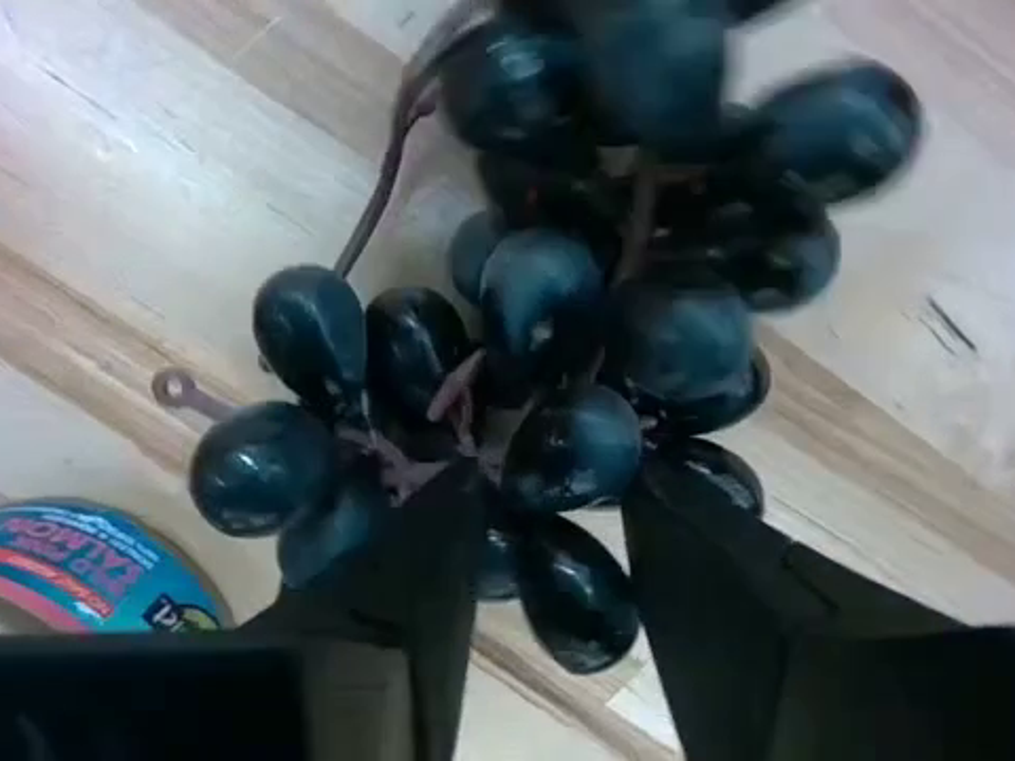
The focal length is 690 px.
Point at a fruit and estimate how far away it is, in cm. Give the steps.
Position in the image: (261, 468)
Opposite edges: (198, 509), (324, 427)
Span in pixels = √((324 - 198)² + (509 - 427)²) = 150 px
Actual span ≈ 2.1 cm
Depth = focal length × actual span / span in pixels = 690 × 2.1 / 150 = 9.7 cm
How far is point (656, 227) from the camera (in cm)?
10.3
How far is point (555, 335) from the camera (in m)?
0.098
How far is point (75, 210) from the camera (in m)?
0.136
